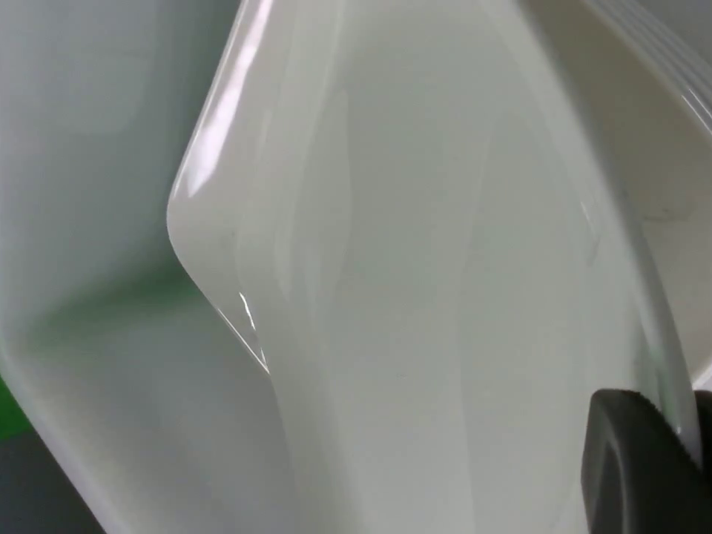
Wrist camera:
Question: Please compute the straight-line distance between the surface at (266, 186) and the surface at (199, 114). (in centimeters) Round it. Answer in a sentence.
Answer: The straight-line distance between the surface at (266, 186) and the surface at (199, 114) is 5 cm.

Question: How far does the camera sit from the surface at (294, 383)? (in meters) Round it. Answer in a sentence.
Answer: Looking through the camera, the surface at (294, 383) is about 0.34 m away.

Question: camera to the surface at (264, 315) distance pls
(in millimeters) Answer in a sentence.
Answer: Relative to the camera, the surface at (264, 315) sits at a depth of 348 mm.

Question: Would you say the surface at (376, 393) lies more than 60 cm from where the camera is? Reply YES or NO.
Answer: NO

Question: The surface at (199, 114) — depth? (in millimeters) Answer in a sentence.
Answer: The distance between the lens and the surface at (199, 114) is 343 mm.

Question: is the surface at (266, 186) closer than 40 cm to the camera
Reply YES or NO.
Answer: YES

